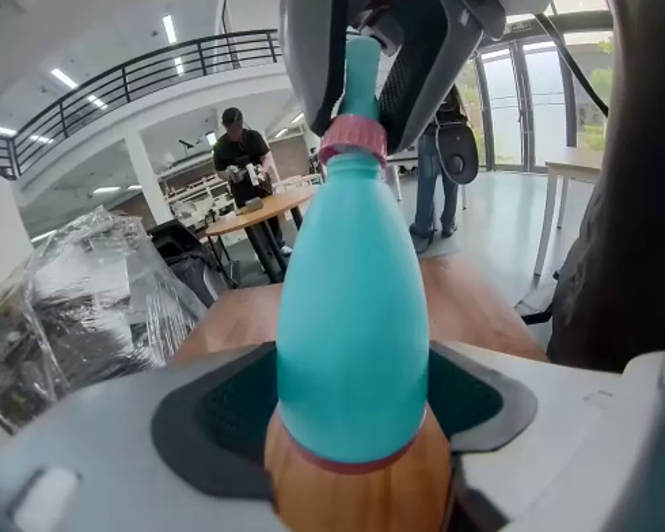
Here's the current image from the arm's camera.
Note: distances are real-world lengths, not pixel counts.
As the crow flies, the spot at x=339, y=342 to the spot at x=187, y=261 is 1.339 m.
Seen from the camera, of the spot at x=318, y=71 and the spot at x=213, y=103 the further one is the spot at x=213, y=103.
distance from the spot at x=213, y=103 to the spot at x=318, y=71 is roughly 3.793 m
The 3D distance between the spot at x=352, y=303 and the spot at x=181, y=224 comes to 1.432 m.
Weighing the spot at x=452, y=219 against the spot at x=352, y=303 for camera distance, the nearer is the spot at x=352, y=303.
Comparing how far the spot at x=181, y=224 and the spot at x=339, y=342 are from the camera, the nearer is the spot at x=339, y=342.
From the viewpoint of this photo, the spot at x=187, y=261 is 1.106 m away.
